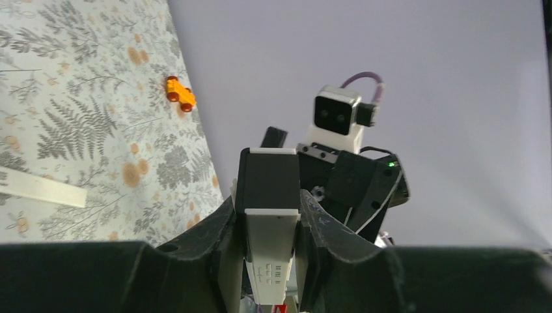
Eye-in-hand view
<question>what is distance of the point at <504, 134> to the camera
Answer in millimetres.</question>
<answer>758 millimetres.</answer>
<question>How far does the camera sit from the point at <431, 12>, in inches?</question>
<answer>28.8 inches.</answer>
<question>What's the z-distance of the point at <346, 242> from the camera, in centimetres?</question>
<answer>7.7 centimetres.</answer>
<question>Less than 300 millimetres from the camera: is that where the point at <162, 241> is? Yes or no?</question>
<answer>No.</answer>
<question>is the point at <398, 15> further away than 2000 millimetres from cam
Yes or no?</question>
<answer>No.</answer>
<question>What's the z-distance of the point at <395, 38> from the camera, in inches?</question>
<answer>29.8 inches.</answer>
